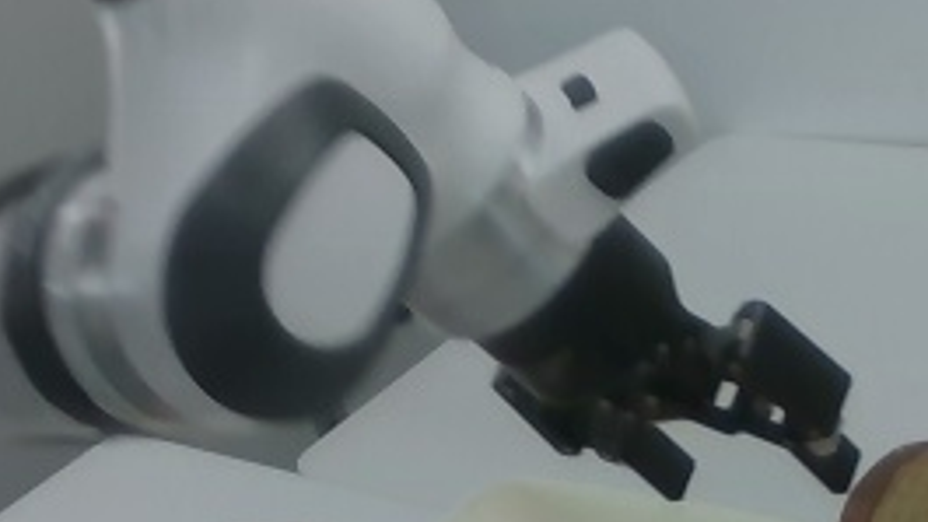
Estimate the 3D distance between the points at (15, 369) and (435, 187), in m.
0.155
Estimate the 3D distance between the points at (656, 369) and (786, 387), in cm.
5.4
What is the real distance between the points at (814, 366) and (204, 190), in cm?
26.6
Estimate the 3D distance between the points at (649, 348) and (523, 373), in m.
0.049
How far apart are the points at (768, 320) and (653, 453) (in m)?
0.133
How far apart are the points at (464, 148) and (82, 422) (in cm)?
16.0
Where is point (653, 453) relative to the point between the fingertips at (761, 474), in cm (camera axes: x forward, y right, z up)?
1.3, -4.6, 1.0
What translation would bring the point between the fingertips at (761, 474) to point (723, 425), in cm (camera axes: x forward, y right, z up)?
-7.0, -1.9, 1.7
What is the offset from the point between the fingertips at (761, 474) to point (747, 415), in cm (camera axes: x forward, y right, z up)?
-7.2, -0.9, 2.1
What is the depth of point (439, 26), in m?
0.722
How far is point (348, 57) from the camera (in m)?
0.689
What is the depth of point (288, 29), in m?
0.675
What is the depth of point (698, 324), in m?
0.821
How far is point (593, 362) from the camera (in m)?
0.799
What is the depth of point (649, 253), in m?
0.810
